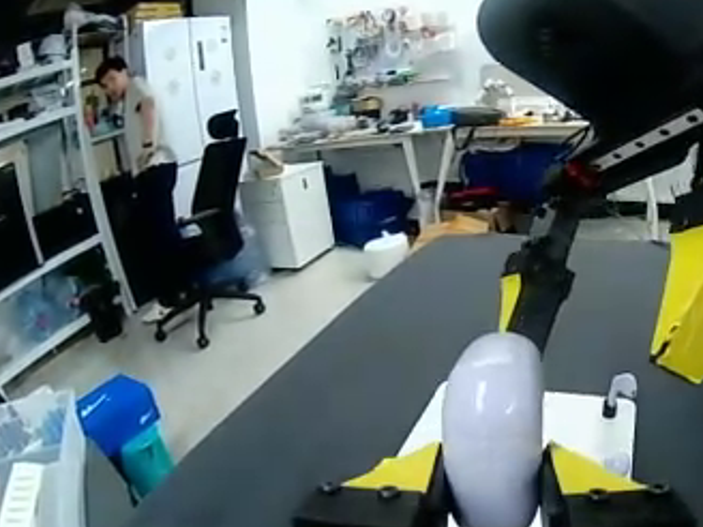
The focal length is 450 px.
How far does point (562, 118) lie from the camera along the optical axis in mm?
2270

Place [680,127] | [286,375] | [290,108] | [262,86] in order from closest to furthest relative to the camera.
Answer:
1. [680,127]
2. [286,375]
3. [262,86]
4. [290,108]

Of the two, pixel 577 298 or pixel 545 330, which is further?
pixel 577 298

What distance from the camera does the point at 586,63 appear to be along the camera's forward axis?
0.141 m

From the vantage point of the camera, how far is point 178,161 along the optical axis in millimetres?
3027

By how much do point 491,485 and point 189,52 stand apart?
3.516 m

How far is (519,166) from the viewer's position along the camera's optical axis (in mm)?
2531

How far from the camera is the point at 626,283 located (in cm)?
45.8

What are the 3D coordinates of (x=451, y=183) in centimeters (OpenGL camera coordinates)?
(63.8, 52.8, -287.8)

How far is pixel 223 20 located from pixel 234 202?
183.1cm

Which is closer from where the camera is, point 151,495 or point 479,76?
point 151,495

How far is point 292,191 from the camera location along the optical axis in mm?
2749

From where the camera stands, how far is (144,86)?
7.689ft

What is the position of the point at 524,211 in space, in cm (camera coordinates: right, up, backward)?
(104.4, 32.9, -261.3)

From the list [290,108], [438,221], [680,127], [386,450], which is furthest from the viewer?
[290,108]

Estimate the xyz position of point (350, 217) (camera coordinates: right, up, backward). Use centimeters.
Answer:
(-1.2, 30.6, -304.6)

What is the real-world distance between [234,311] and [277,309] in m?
0.292

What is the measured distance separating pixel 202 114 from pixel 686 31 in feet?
11.247

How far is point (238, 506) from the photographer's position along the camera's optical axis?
11.62 inches

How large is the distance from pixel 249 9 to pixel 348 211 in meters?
1.870

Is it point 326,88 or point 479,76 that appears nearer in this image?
point 479,76

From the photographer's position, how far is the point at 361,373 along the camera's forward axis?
42.2cm

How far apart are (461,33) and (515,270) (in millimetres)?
3161
